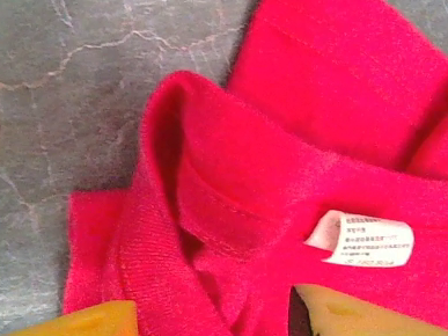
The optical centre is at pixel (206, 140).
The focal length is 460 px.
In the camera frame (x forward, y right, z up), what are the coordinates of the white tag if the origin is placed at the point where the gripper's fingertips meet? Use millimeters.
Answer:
[36, 42, 6]
